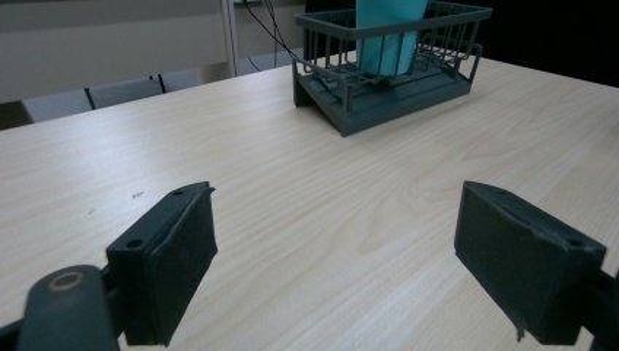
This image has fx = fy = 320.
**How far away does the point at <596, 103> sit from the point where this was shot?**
The depth is 16.3 inches.

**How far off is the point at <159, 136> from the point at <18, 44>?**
Best guess: 52.1 inches.

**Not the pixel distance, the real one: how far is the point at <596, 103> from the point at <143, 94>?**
Roughly 92.1 inches in a straight line.

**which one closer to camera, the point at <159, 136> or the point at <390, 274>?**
It looks like the point at <390, 274> is nearer.

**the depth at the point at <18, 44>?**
45.7 inches, roughly.

